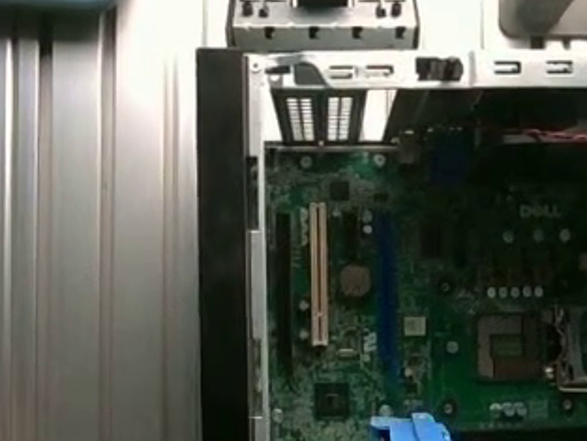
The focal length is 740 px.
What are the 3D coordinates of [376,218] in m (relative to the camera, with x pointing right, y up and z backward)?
(0.052, 0.001, -0.459)

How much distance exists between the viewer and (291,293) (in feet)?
1.49

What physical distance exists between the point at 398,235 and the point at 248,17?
0.17 metres

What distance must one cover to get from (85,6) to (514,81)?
282 millimetres

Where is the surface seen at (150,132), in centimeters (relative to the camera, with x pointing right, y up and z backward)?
(-8.9, 5.5, -49.0)

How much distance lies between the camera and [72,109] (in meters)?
0.49

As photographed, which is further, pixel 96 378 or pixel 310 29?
pixel 96 378

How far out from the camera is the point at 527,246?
1.486ft

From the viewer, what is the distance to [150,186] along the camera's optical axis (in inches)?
19.12

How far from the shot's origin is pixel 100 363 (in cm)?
47.3

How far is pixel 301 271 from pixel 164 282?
0.09 m

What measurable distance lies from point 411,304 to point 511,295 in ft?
0.20

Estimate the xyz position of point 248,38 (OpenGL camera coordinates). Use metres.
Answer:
(-0.020, 0.084, -0.360)

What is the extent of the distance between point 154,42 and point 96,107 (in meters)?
0.06

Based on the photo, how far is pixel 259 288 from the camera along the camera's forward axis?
0.31 m

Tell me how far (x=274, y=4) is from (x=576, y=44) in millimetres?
228

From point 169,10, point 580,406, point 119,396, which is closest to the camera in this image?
point 580,406

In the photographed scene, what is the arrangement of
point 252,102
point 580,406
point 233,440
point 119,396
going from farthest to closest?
point 119,396 → point 580,406 → point 252,102 → point 233,440

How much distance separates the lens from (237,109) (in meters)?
0.31

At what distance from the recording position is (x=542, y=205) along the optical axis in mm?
456

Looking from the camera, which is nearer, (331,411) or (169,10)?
(331,411)

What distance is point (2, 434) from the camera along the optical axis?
470mm

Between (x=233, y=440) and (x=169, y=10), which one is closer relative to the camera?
(x=233, y=440)
